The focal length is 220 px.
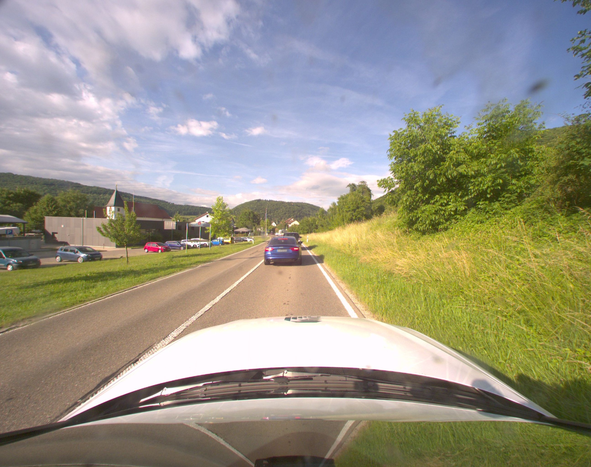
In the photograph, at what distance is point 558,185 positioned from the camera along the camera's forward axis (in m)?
6.11

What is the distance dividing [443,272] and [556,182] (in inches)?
164

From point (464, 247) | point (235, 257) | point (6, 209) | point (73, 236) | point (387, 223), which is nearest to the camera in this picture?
point (464, 247)

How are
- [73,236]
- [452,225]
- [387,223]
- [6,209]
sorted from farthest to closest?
[6,209] > [73,236] > [387,223] > [452,225]

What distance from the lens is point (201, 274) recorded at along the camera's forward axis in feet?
27.4

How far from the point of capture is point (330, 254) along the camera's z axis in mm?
12883

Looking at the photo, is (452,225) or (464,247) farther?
(452,225)

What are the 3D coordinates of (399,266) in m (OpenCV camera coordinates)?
(3.02, 1.02, 6.69)

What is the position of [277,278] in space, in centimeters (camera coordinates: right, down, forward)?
(-74, 155, 753)

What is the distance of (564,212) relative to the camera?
6236mm

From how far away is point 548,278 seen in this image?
3799 mm

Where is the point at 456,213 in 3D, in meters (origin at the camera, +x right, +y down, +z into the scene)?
(7.51, -0.88, 10.56)

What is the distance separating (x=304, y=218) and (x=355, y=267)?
65855mm

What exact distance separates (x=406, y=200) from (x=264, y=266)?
7.71m

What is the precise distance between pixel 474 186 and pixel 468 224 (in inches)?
60.7

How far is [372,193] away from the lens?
80.0 metres

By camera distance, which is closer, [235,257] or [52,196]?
[235,257]

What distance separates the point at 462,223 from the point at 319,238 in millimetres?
20009

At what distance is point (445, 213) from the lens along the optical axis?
1010cm

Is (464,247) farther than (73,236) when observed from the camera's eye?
No

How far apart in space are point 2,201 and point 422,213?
9778 centimetres

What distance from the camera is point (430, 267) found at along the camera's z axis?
552 centimetres

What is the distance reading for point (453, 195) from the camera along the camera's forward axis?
32.9ft
